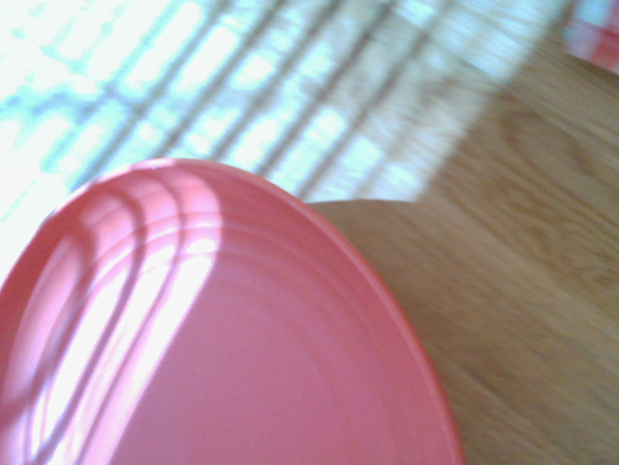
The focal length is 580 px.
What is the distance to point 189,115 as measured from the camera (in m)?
0.25

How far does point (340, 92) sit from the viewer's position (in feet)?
0.79

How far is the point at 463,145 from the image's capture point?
0.752 ft

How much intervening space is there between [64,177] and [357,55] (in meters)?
0.14

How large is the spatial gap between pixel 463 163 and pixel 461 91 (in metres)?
0.03

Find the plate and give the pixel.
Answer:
[212, 357]

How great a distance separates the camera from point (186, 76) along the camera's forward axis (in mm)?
253

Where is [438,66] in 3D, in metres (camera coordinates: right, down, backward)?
(0.051, -0.064, -0.234)

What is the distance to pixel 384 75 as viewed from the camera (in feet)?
0.78

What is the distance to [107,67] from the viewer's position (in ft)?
0.86

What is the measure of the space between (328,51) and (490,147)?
76mm

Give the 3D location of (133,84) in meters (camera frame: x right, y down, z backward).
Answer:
(-0.077, -0.062, -0.257)

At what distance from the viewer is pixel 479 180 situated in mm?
227

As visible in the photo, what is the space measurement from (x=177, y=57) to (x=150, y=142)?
3.9 centimetres

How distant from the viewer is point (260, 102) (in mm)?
246
